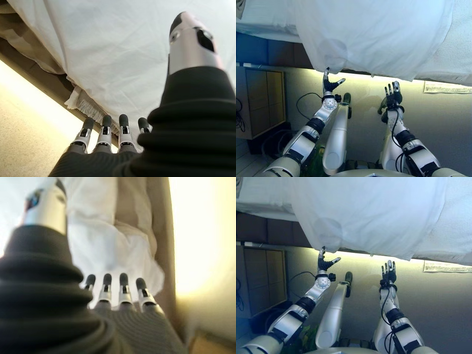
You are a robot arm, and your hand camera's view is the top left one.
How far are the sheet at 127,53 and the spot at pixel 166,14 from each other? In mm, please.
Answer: Approximately 90 mm.
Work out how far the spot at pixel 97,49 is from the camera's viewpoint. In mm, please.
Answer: Approximately 195 mm.
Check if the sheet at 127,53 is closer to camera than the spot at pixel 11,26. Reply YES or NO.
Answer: YES.
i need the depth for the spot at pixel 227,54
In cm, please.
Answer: Approximately 23.3 cm.
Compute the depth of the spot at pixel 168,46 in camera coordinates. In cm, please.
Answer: Approximately 20.6 cm.
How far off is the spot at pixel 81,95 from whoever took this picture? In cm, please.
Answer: Approximately 28.8 cm.
